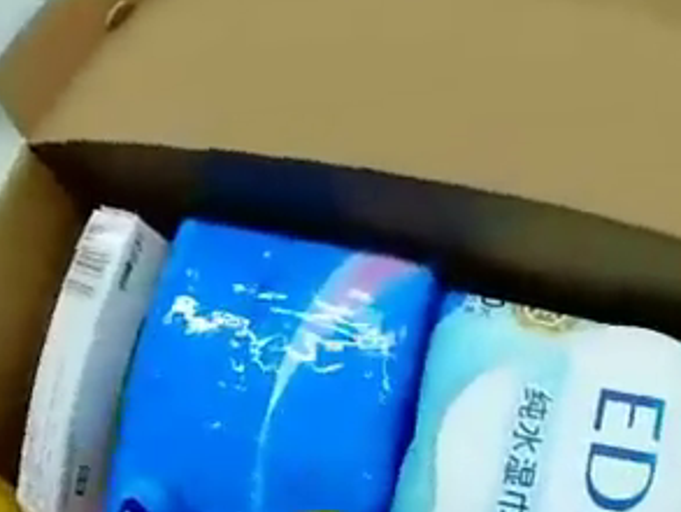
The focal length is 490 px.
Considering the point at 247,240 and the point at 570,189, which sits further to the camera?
the point at 247,240

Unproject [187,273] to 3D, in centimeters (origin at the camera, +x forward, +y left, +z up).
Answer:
(15.8, 5.1, -0.4)

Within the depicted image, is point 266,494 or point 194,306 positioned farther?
point 194,306

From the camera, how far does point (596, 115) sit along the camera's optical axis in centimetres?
11.2

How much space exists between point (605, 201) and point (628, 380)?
1.85 inches

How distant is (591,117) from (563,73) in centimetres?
1.9

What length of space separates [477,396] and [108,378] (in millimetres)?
129

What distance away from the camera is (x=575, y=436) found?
0.104 m

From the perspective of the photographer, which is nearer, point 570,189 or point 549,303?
point 570,189

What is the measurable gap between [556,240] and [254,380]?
3.50 inches

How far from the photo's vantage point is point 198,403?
13.6 centimetres

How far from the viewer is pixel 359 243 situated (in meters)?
0.147

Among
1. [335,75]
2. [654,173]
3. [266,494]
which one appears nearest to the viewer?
[654,173]

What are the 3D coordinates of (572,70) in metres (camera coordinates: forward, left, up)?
(0.122, -0.061, 0.055)

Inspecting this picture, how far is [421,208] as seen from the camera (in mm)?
122

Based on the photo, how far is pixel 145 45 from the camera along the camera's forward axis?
0.613ft

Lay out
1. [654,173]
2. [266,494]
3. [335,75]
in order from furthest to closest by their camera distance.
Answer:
[335,75], [266,494], [654,173]

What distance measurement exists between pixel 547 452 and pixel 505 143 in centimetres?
7.7

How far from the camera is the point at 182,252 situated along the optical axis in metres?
0.163

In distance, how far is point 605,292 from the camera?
0.118m

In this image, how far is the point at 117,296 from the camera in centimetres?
16.6

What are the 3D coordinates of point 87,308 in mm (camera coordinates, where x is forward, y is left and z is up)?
(167, 97, -15)
